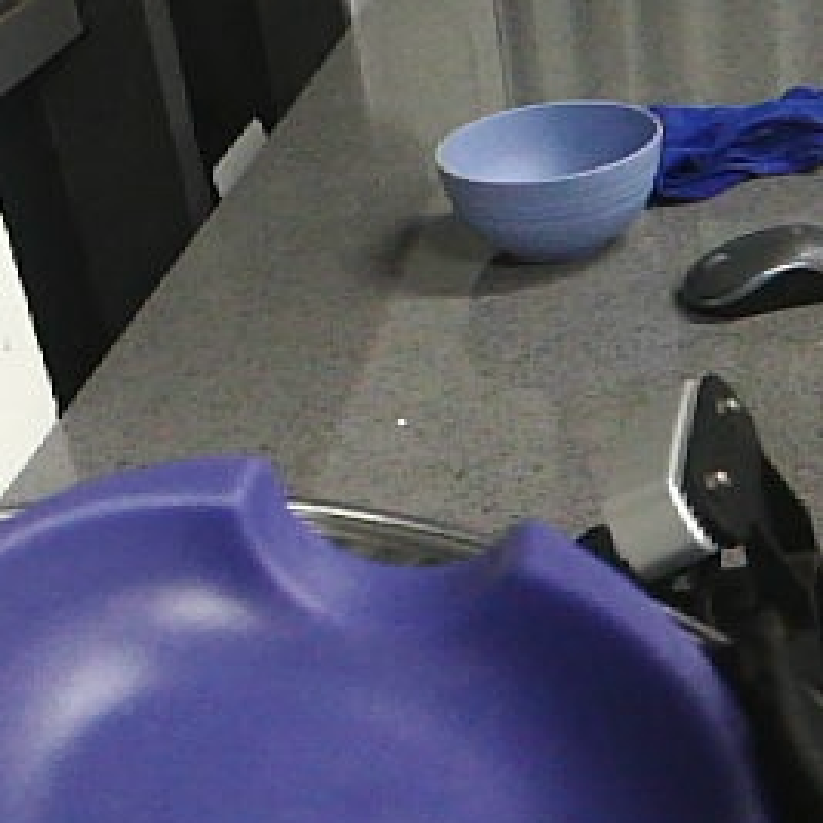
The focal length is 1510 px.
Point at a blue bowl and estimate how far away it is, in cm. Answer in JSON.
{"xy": [550, 183], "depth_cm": 92.7}
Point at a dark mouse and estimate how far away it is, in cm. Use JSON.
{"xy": [796, 263], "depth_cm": 86.6}
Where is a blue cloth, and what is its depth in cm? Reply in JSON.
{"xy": [722, 146], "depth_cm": 105.6}
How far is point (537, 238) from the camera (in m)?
0.966
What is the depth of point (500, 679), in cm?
10.9
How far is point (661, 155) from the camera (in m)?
1.057
